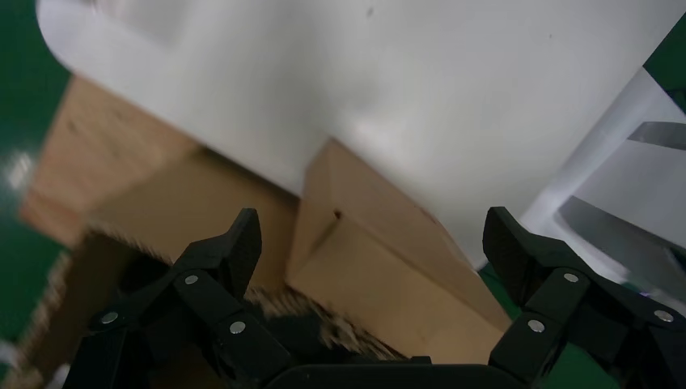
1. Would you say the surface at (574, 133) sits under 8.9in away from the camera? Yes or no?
no
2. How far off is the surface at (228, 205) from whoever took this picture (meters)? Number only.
0.341
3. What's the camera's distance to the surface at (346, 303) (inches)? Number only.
7.9
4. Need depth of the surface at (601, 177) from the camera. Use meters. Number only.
0.745
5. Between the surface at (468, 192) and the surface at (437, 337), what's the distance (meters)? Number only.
0.241
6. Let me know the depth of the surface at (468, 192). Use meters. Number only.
0.417
